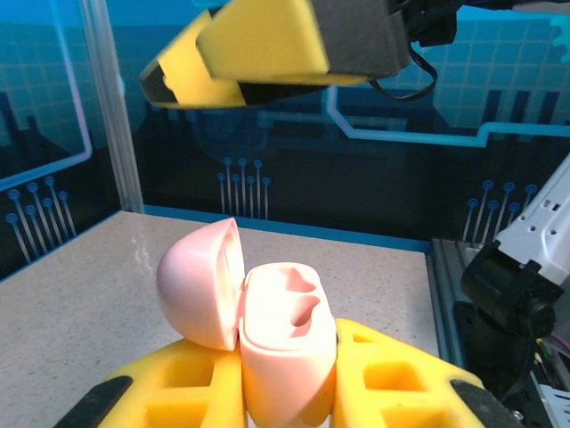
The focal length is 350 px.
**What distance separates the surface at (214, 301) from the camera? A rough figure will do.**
About 6 cm

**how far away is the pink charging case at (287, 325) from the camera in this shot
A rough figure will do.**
About 7 cm

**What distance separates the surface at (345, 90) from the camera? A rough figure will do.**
About 65 cm

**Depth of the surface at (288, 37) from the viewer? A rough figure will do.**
About 10 cm

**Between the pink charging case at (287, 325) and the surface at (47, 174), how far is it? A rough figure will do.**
About 77 cm

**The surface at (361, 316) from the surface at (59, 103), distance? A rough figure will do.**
About 69 cm

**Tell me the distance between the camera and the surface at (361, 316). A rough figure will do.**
About 51 cm

